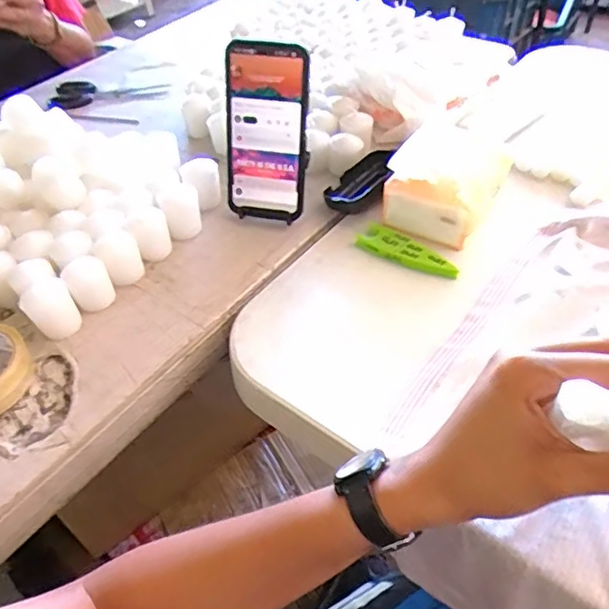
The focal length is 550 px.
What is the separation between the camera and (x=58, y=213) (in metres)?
0.545

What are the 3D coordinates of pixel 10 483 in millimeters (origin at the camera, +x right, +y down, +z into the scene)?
(-211, 129, 396)

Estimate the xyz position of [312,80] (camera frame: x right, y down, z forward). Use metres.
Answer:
(0.010, -0.290, 0.715)

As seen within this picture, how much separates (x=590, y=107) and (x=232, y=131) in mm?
516

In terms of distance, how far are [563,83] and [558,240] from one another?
388 millimetres

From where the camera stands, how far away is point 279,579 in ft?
0.997

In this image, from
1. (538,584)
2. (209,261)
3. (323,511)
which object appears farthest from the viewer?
(209,261)

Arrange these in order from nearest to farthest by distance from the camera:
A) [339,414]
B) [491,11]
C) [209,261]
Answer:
1. [339,414]
2. [209,261]
3. [491,11]

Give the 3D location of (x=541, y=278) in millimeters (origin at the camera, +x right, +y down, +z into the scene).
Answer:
(215, -23, 501)

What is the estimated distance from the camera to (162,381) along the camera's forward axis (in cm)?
46.7

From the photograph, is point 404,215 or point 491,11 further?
point 491,11

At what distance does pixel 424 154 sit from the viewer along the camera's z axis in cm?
56.3

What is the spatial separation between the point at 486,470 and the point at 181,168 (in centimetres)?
44.6

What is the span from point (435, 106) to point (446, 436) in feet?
1.515

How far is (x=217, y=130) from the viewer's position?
2.209ft

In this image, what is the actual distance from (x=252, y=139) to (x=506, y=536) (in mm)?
410

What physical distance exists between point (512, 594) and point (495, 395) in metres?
0.173

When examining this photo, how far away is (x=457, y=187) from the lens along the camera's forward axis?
518 millimetres

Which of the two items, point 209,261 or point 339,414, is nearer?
point 339,414

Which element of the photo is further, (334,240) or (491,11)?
(491,11)

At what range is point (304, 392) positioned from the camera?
0.458m

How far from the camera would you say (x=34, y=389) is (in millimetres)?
457

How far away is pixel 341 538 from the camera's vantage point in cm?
29.6
